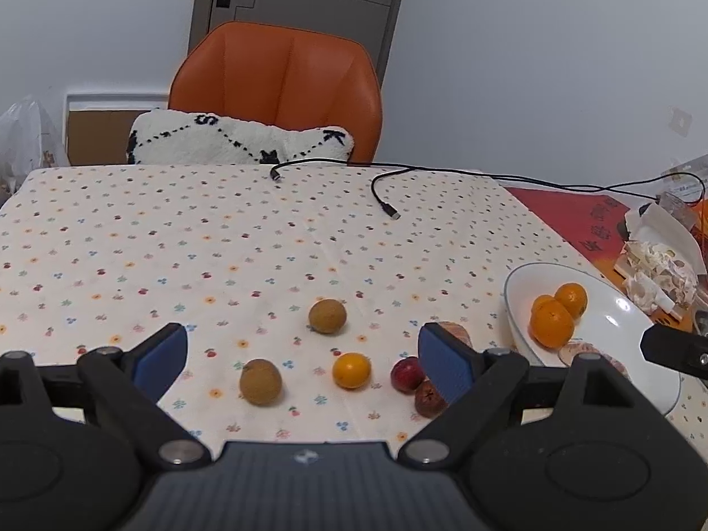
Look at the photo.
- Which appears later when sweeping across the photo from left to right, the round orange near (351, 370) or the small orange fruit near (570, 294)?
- The small orange fruit
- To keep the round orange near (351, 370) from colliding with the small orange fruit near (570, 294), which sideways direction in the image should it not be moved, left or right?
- Right
